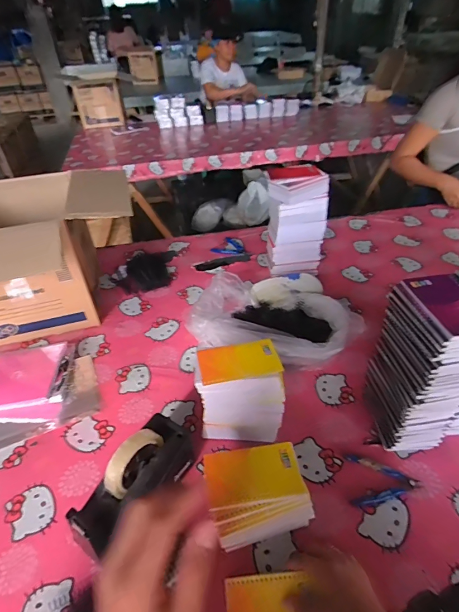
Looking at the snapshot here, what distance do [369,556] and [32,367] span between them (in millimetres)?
772

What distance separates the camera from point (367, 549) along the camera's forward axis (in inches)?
21.34

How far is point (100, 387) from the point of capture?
0.805m

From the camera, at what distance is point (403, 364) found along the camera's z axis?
1.930 feet

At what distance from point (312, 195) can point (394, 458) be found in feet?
2.071

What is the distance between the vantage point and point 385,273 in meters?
1.111

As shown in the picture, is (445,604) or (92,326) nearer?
(445,604)

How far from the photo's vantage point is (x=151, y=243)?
50.16 inches

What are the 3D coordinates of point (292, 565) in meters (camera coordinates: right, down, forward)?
(0.089, 0.370, 0.529)

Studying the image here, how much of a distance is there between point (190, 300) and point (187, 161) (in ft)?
4.400

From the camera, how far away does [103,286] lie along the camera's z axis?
1103 millimetres

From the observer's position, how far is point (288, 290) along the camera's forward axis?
0.940m

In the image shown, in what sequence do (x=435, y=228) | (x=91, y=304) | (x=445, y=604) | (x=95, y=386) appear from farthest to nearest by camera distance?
1. (x=435, y=228)
2. (x=91, y=304)
3. (x=95, y=386)
4. (x=445, y=604)

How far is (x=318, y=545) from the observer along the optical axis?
539 mm

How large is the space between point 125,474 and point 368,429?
0.442 metres

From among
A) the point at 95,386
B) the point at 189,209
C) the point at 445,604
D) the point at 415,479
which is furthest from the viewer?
the point at 189,209

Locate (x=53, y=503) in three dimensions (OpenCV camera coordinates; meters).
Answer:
(-0.292, 0.328, 0.618)

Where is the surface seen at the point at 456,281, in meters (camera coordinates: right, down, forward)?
(0.348, -0.038, 0.570)

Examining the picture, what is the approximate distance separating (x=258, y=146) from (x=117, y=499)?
2188mm

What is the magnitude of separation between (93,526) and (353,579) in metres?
0.357

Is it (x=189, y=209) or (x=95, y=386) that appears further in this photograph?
(x=189, y=209)

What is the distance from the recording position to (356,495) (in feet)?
1.996

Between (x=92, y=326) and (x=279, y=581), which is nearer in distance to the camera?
(x=279, y=581)
